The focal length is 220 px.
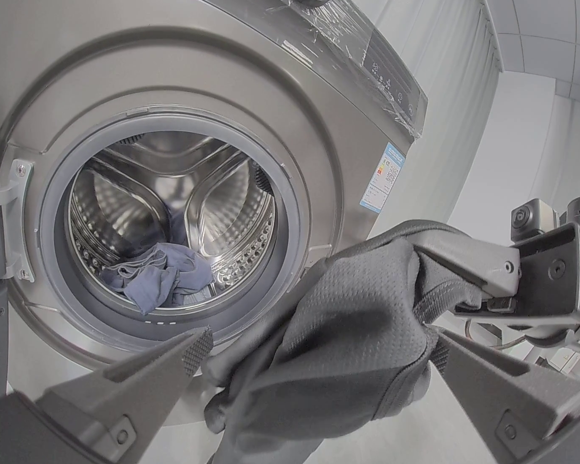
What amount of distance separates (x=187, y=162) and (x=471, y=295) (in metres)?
0.507

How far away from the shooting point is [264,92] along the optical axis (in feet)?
0.651

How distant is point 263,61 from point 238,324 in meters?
0.346

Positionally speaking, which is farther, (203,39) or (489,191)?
(489,191)

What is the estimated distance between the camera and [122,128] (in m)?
0.152

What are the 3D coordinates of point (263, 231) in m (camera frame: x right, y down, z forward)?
(-0.072, -0.001, 0.589)

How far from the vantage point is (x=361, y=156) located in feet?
0.937

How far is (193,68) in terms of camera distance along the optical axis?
16.0 cm

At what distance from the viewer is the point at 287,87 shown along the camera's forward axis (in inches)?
7.96

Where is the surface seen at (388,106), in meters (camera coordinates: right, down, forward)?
(0.135, -0.176, 0.258)

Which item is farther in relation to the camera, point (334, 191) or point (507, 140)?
point (507, 140)

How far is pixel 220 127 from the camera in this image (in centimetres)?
19.2

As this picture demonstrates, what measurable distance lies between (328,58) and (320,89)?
0.122 feet

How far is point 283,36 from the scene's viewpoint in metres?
0.167

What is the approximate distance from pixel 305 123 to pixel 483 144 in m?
2.750

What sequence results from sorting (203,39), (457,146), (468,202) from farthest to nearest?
(468,202), (457,146), (203,39)

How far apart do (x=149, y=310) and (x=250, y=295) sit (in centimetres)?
16.5

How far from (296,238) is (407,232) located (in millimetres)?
200

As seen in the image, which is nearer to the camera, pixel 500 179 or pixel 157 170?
pixel 157 170

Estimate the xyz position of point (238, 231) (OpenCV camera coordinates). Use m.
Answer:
(-0.149, -0.001, 0.631)

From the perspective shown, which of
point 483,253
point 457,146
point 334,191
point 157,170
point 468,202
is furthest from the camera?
point 468,202

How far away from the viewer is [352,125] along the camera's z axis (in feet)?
0.834

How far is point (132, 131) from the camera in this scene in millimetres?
158
